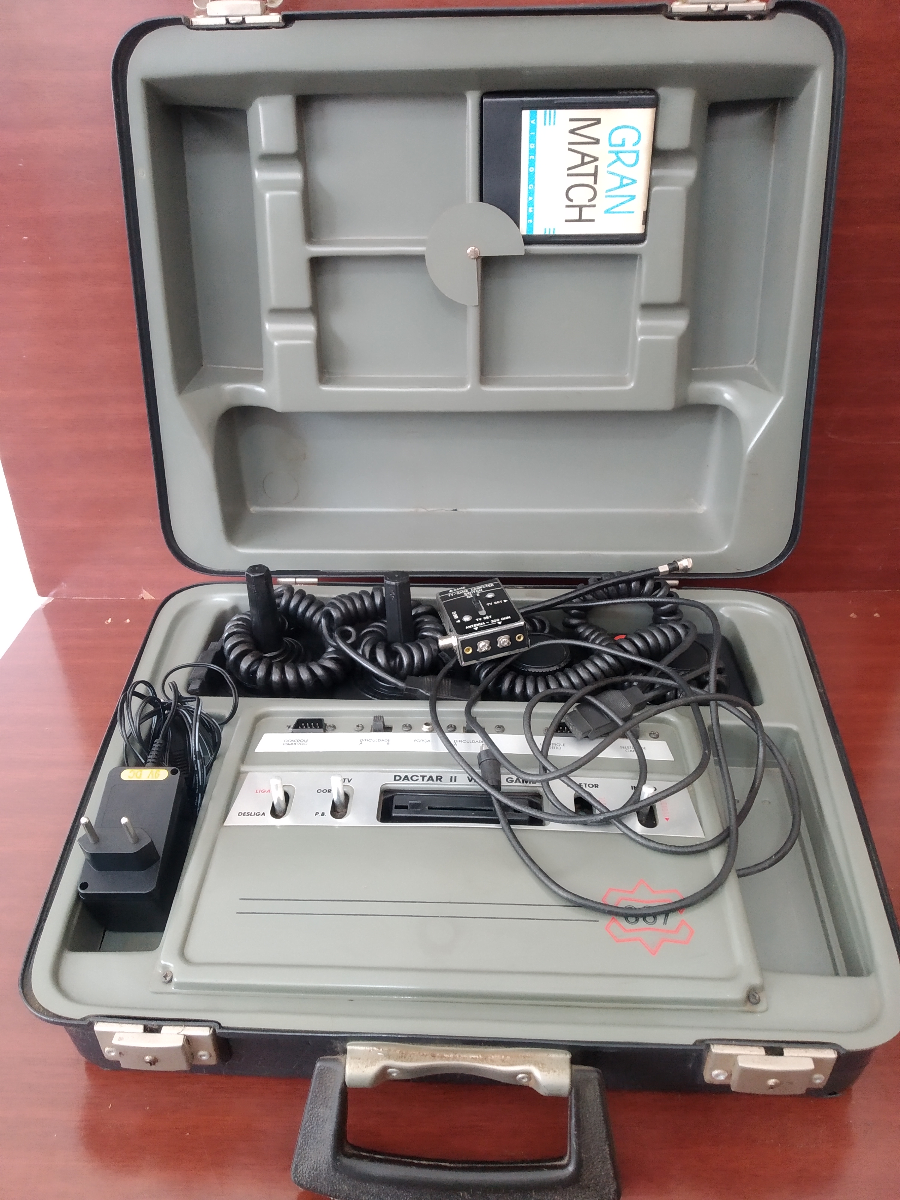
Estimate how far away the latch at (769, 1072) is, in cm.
37.6
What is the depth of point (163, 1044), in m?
0.383
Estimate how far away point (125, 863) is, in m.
0.447
